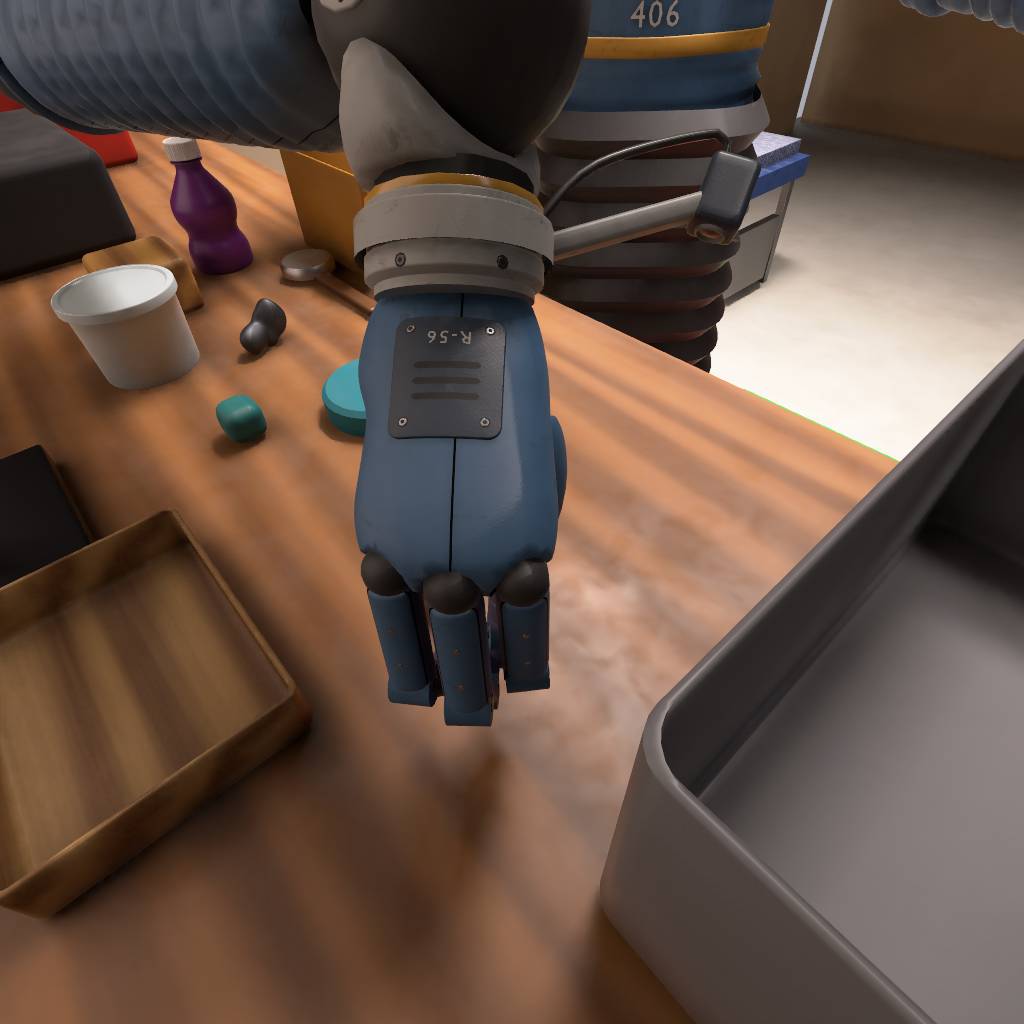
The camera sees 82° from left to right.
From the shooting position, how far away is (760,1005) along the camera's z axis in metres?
0.153

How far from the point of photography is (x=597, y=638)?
1.083ft

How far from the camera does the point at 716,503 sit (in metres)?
0.400

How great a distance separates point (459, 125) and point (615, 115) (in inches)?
26.02

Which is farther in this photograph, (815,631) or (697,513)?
(697,513)

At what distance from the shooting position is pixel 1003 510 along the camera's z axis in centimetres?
34.6

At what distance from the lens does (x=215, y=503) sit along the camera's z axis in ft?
1.368

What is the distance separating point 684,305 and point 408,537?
0.820 m

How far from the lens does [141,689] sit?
1.032ft

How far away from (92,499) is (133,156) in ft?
2.932

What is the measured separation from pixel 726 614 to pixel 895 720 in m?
0.092

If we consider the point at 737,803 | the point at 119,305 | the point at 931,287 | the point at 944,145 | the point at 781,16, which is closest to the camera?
the point at 737,803

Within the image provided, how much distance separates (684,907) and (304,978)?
162 mm

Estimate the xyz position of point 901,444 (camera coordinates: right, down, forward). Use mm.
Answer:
(1185, -205, 1802)

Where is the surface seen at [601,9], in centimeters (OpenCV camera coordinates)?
(10.8, -60.7, 71.6)

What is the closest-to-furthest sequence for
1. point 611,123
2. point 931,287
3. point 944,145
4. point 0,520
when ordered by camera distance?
point 0,520 → point 611,123 → point 931,287 → point 944,145

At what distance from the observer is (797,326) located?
2.311 meters

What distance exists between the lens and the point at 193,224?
639mm

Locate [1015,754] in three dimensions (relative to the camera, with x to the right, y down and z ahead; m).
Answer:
(0.234, 0.112, 0.275)

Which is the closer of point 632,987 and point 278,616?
point 632,987

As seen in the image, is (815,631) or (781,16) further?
(781,16)

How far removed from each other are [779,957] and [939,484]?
270mm

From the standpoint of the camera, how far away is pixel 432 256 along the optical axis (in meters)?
0.171
